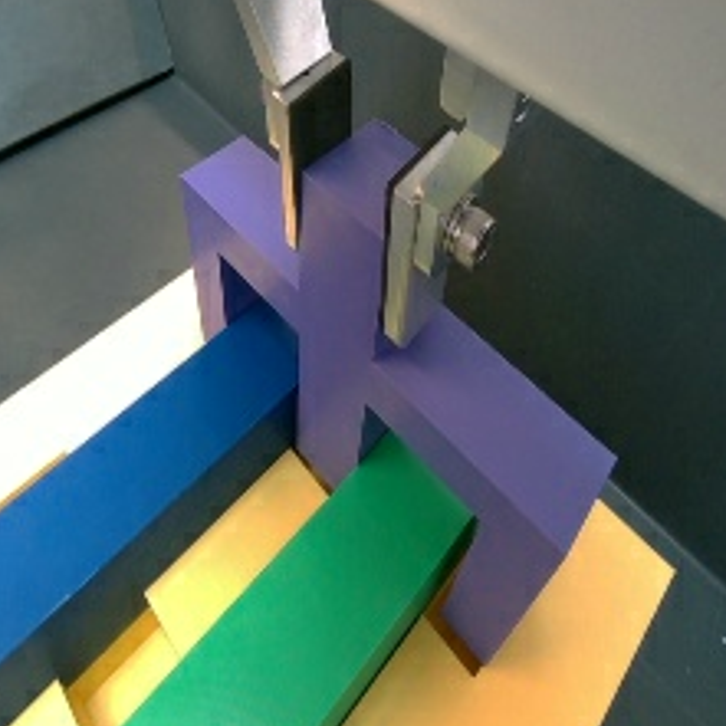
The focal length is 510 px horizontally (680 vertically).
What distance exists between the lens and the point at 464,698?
171mm

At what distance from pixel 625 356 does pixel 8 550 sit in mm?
270

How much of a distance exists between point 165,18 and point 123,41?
0.041 metres

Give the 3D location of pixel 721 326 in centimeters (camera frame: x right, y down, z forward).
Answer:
(15.7, -1.2, 23.3)

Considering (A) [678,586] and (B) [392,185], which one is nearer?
(B) [392,185]

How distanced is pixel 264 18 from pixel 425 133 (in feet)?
0.664

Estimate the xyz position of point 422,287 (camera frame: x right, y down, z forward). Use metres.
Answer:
(0.015, -0.014, 0.129)

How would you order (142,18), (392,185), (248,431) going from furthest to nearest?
(142,18)
(248,431)
(392,185)

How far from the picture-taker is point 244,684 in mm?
142

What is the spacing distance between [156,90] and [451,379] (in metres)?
0.407

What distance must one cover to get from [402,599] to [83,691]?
11.9 cm

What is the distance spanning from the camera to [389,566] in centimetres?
16.4

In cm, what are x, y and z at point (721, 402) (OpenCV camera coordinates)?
(16.2, 1.3, 24.0)

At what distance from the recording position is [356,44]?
321mm

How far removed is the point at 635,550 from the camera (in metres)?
0.203

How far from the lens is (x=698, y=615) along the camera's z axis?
24.8 cm

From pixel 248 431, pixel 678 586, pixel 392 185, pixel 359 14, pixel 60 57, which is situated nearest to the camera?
pixel 392 185

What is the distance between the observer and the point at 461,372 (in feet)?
0.491

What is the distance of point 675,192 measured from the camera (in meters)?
0.232

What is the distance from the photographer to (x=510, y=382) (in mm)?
149

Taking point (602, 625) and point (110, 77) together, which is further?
point (110, 77)

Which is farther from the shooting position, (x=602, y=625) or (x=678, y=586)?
(x=678, y=586)

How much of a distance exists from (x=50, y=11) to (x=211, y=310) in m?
0.330
